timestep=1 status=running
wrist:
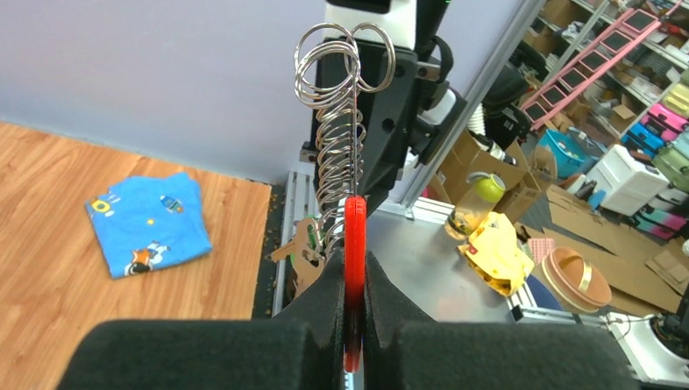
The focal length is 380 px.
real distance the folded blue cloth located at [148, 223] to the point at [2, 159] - 27 cm
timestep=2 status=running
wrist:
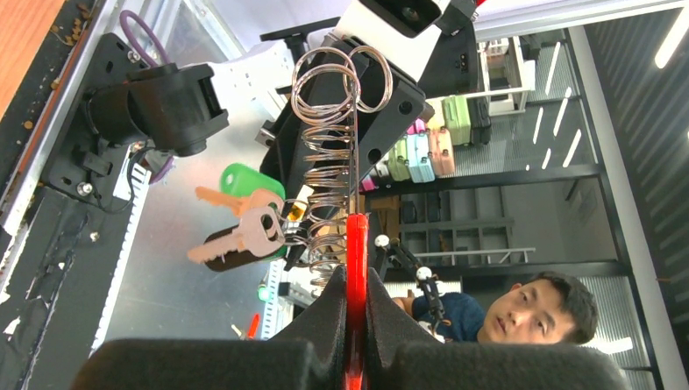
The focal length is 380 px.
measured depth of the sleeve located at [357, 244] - 11 cm
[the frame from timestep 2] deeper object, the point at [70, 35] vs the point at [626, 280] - the point at [626, 280]
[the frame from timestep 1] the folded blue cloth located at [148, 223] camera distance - 63 cm
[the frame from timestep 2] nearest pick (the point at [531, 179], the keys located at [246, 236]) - the keys located at [246, 236]
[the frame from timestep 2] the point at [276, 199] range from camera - 21 cm
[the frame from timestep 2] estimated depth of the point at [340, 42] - 21 cm
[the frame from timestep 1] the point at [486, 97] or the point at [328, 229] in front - the point at [328, 229]
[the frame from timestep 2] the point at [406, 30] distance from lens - 21 cm
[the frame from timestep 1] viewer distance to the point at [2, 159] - 64 cm
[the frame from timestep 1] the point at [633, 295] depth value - 226 cm
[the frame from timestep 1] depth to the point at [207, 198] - 73 cm
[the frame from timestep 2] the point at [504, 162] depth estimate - 386 cm
